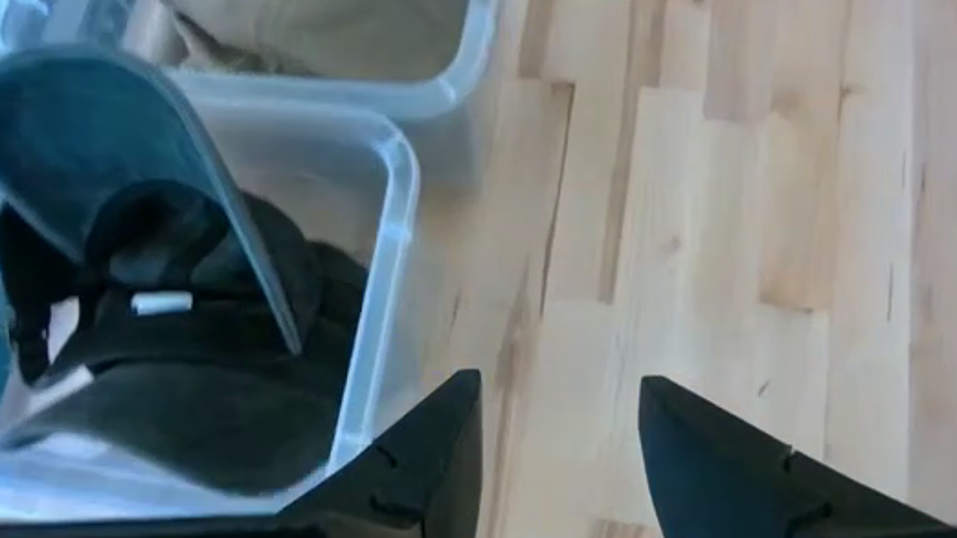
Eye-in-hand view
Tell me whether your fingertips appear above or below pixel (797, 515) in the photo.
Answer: Above
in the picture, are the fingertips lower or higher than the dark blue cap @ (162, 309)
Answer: Lower
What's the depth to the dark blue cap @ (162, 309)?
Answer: About 31.7 centimeters
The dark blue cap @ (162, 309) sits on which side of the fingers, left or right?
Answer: Left
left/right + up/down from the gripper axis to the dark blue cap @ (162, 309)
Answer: Left: 19.9 centimeters, down: 5.9 centimeters
